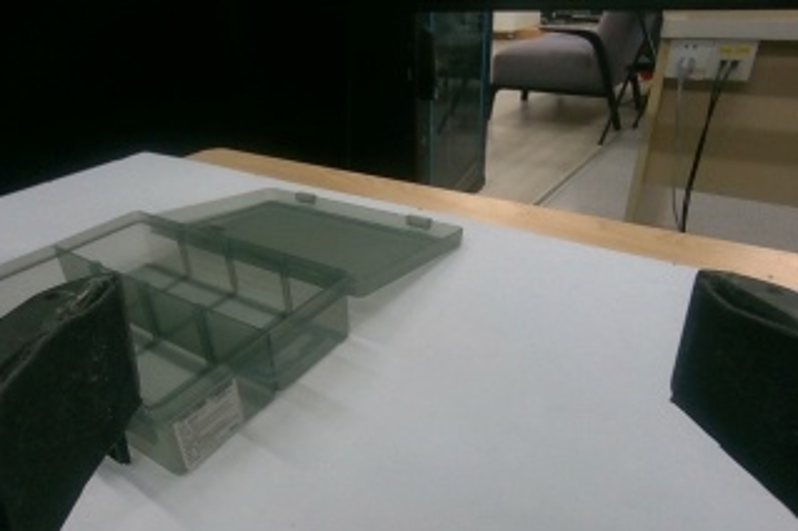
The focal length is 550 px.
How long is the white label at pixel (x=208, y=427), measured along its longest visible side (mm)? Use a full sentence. At full length, the white label at pixel (x=208, y=427) measures close to 32 millimeters.
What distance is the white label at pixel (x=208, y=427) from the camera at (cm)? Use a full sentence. Seen from the camera, the white label at pixel (x=208, y=427) lies at a depth of 23.9 centimeters.
